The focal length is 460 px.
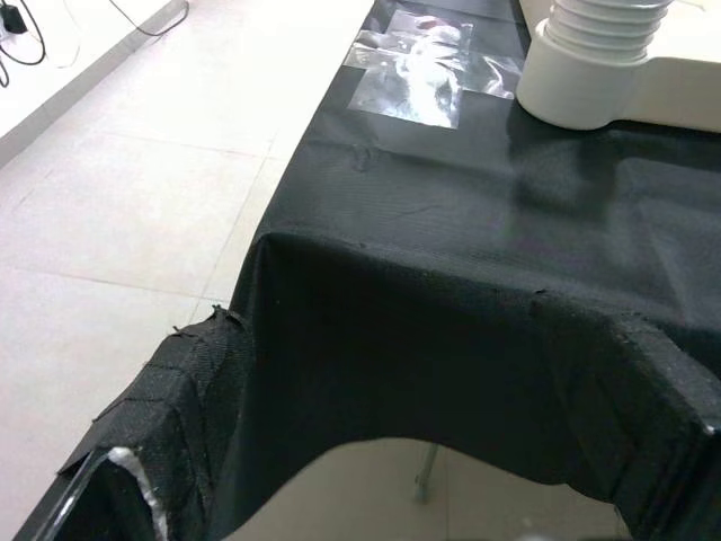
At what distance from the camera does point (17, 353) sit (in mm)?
903

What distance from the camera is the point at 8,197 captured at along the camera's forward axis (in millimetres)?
1205

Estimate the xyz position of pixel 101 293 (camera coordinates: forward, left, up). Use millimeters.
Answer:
(1036, 595, -48)

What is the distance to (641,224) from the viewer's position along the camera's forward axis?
242 mm

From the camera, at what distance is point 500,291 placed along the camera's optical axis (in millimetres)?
205

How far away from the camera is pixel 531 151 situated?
27.4 cm

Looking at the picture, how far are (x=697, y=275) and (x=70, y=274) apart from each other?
1.196 meters

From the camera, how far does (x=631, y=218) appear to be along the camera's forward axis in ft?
0.803

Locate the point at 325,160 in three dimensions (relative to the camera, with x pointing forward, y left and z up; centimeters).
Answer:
(25.6, 2.2, 6.3)

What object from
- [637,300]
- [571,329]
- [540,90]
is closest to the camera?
[571,329]

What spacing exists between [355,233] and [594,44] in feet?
0.570

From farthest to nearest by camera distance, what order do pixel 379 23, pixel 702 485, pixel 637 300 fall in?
1. pixel 379 23
2. pixel 637 300
3. pixel 702 485

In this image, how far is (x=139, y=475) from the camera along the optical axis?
0.195 ft

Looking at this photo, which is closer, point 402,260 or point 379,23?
point 402,260

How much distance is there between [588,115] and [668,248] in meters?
0.102

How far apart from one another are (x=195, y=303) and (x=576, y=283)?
972 mm

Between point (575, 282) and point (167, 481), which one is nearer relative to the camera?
point (167, 481)

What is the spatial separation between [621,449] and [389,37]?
362 mm

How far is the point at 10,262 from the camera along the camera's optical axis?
3.506 feet

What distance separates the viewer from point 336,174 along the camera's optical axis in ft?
0.817

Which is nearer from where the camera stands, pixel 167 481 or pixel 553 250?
pixel 167 481

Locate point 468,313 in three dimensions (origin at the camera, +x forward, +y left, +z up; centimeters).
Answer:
(21.3, -4.9, -1.9)
